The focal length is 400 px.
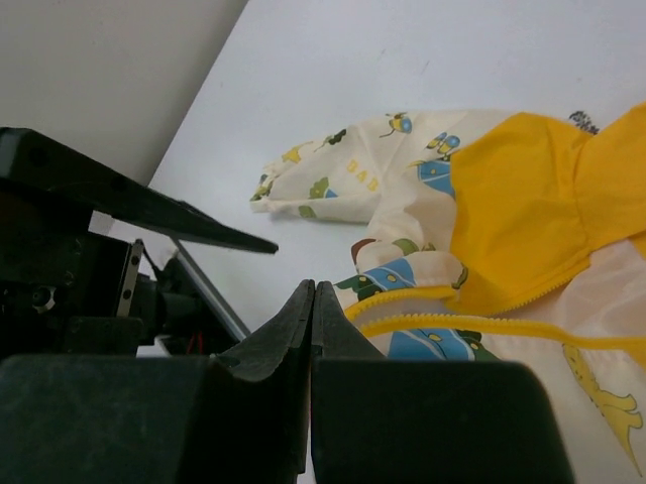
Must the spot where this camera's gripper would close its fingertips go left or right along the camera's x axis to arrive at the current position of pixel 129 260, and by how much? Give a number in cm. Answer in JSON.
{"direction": "left", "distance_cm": 11.0}

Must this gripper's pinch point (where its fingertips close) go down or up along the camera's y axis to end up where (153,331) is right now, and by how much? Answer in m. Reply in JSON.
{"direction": "down", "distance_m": 0.091}

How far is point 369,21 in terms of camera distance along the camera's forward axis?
0.492 m

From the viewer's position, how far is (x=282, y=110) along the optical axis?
547 mm

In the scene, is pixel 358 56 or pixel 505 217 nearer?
pixel 505 217

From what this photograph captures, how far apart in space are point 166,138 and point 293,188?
1.193 feet

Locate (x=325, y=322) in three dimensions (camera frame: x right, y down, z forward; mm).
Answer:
(-2, 21, 100)

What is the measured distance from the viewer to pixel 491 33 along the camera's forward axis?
401 millimetres

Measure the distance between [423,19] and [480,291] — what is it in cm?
31.6

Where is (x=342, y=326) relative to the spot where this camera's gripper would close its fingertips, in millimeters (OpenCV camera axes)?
(8, 2, -51)

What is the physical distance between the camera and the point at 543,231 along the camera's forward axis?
0.328m

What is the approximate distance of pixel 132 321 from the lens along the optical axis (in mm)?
227

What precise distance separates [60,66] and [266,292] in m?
0.431

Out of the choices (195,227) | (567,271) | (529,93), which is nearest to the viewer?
(195,227)

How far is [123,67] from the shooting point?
0.596 metres

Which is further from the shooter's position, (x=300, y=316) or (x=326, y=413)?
(x=300, y=316)

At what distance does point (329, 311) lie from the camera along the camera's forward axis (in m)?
0.108

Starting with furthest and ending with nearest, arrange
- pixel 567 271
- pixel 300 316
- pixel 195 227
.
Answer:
1. pixel 567 271
2. pixel 195 227
3. pixel 300 316

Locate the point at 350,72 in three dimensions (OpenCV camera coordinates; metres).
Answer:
(0.023, -0.209, 0.493)

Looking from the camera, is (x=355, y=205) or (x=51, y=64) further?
(x=51, y=64)

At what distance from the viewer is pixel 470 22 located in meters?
0.416

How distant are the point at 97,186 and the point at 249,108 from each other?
1.459ft

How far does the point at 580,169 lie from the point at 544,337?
161 millimetres

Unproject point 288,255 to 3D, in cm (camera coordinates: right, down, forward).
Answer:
(-5.4, 2.1, 49.3)

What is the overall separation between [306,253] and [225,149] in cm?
23.3

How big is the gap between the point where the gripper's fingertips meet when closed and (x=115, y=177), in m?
0.109

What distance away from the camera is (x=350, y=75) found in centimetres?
49.3
